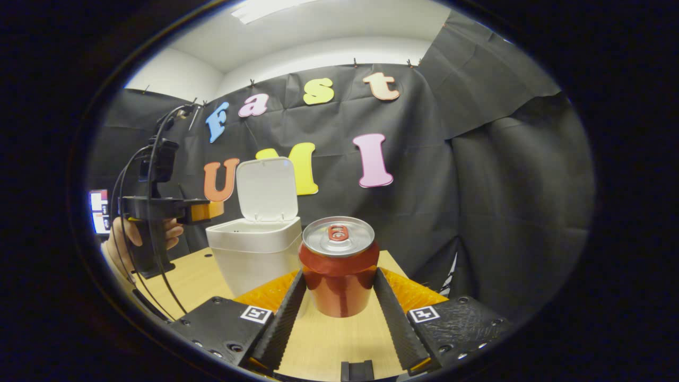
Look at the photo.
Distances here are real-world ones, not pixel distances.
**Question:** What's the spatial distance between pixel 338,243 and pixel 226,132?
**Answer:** Around 125.6 centimetres

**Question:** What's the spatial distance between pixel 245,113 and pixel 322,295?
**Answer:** Around 127.2 centimetres

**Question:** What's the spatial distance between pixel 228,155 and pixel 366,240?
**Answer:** Around 114.1 centimetres

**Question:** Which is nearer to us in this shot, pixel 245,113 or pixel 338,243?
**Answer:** Pixel 338,243

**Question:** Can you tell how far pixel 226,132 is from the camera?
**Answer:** Around 90.3 centimetres

